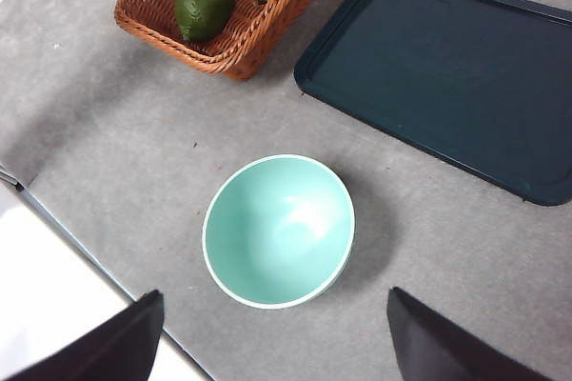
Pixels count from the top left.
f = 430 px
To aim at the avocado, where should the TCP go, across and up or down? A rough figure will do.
left by 73 millimeters / up by 99 millimeters

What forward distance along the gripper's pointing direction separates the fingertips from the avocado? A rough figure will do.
378 millimeters

